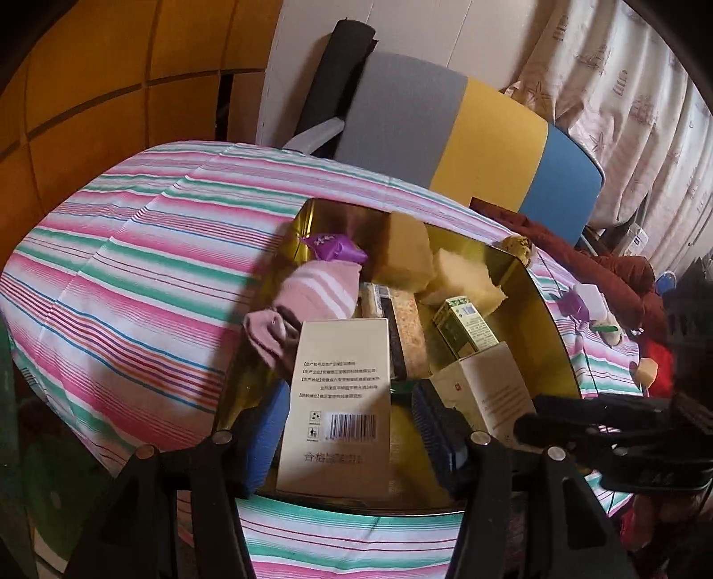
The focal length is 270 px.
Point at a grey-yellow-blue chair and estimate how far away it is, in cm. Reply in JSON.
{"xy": [468, 143], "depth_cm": 78.5}
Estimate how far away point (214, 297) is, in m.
0.218
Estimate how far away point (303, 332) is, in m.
0.146
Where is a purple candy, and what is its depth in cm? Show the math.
Position in the image: (334, 247)
Edges: (305, 244), (365, 251)
Apparent span = √((365 - 305)² + (251 - 244)²) = 60 px
Actual span ≈ 5.9 cm
Depth = focal length × actual span / apparent span = 270 × 5.9 / 60 = 26.6 cm
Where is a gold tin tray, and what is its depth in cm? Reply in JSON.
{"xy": [542, 310], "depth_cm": 24.4}
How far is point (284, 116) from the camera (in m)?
1.067
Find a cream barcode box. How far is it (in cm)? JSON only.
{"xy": [341, 401], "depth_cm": 11.8}
